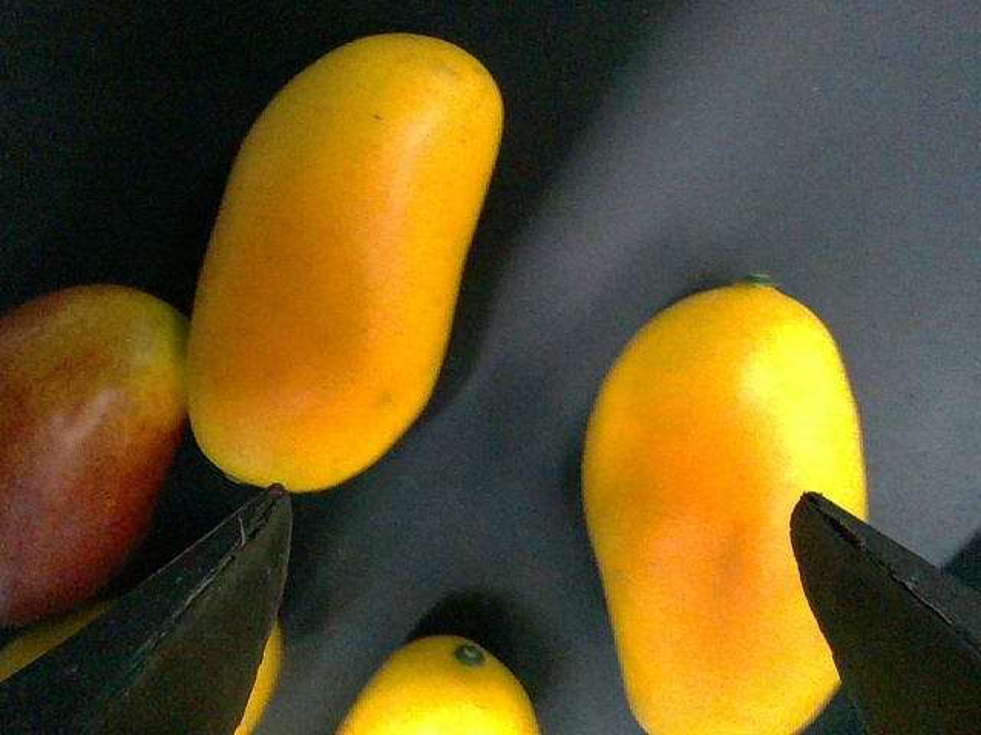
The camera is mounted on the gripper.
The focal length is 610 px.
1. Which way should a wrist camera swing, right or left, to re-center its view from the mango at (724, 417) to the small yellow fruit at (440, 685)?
left
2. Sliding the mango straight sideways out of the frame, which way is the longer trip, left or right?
left
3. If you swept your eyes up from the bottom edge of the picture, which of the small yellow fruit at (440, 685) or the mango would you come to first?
the small yellow fruit
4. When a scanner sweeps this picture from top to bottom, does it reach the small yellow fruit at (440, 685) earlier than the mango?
no
